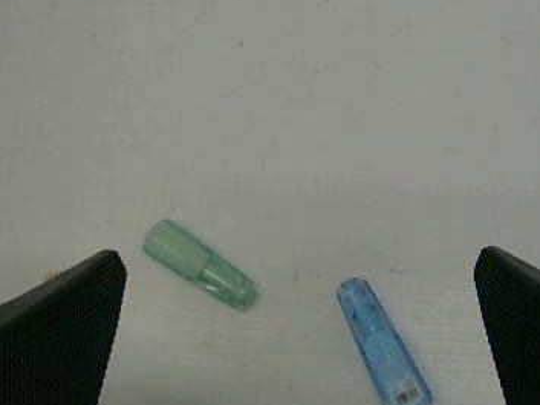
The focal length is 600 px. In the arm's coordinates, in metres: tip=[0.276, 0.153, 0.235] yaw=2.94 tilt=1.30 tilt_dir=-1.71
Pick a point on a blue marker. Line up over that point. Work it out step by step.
Blue marker: pixel (384, 346)
Where the gripper would land: (393, 361)
Offset right in the image ≈ -0.005 m
Offset up in the image ≈ 0.009 m
Image right, in the arm's axes = (cos(yaw), sin(yaw)) = (cos(2.94), sin(2.94)) = (-0.980, 0.200)
Image up, in the arm's axes = (-sin(yaw), cos(yaw)) = (-0.200, -0.980)
Move = offset right × image right + offset up × image up = -0.005 × (-0.980, 0.200) + 0.009 × (-0.200, -0.980) = (0.003, -0.010) m
Goal = tip + move = (0.276, 0.153) + (0.003, -0.010) = (0.279, 0.143) m
Length of the move = √(0.003² + (-0.010)²) = 0.010 m
Lined up to begin with (within 0.02 m)? 0.010 < 0.02, so yes
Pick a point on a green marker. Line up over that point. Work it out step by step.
Green marker: pixel (202, 265)
Where the gripper would land: (393, 361)
Offset right in the image ≈ -0.118 m
Offset up in the image ≈ 0.063 m
Image right, in the arm's axes = (cos(yaw), sin(yaw)) = (cos(2.94), sin(2.94)) = (-0.980, 0.200)
Image up, in the arm's axes = (-sin(yaw), cos(yaw)) = (-0.200, -0.980)
Move = offset right × image right + offset up × image up = -0.118 × (-0.980, 0.200) + 0.063 × (-0.200, -0.980) = (0.103, -0.085) m
Goal = tip + move = (0.276, 0.153) + (0.103, -0.085) = (0.379, 0.068) m
Length of the move = √(0.103² + (-0.085)²) = 0.134 m
Lined up to begin with (within 0.02 m)? 0.134 ≥ 0.02, so no
